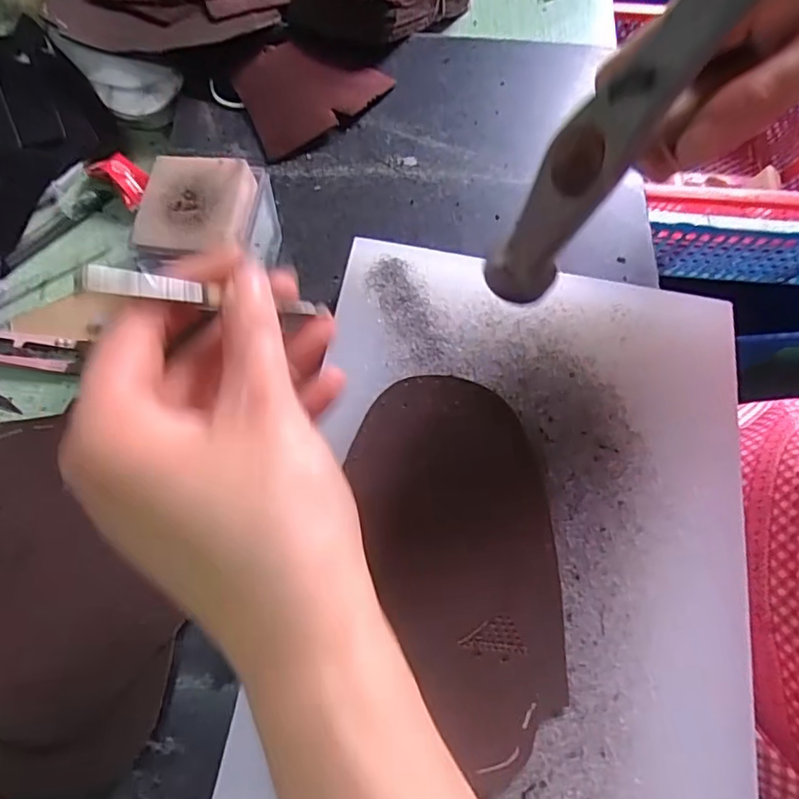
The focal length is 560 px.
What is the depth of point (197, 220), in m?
0.262
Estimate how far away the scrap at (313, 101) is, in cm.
35.8
